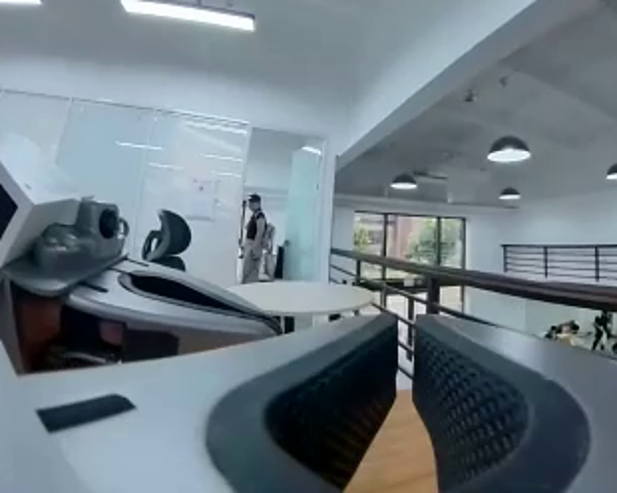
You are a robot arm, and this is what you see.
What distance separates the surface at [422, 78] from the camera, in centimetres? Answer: About 169.2 cm.
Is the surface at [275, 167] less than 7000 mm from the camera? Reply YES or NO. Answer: YES.
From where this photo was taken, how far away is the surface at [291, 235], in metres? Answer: About 4.531 m.
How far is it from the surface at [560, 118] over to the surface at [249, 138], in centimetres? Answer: About 559.7 cm.
